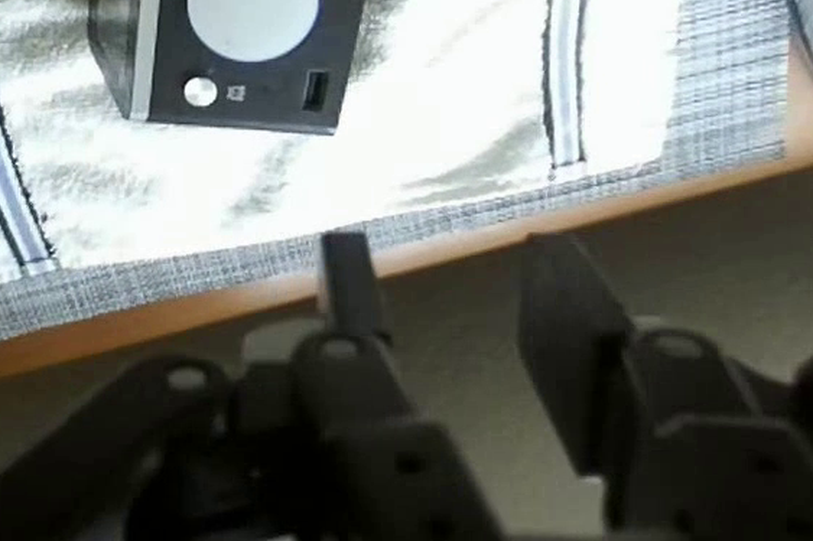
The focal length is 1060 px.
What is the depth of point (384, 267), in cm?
47.2
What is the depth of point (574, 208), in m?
0.466
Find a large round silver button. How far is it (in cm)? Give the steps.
Position in the image: (251, 2)
Edges: (188, 1), (318, 1)
Apparent size = 318 − 188 = 130 px
Actual size ≈ 3.9 cm
Distance from the camera = focal length × actual size ÷ apparent size = 1060 × 3.9 ÷ 130 = 31.8 cm
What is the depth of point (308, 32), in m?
0.325
